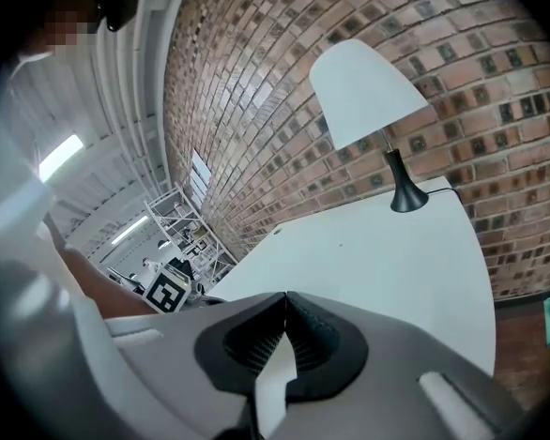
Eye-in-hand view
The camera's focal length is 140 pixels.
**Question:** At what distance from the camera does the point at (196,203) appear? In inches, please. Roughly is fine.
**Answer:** Roughly 80 in from the viewpoint.

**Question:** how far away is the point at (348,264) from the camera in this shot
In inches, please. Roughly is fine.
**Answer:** 10 in.

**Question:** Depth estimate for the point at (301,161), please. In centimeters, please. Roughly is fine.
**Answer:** Estimated at 53 cm.

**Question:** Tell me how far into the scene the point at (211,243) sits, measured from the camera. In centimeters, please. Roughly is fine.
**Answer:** It's about 258 cm away.

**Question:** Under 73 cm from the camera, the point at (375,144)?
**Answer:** Yes.

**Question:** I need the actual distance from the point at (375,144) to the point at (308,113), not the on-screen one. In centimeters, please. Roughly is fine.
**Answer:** roughly 24 cm

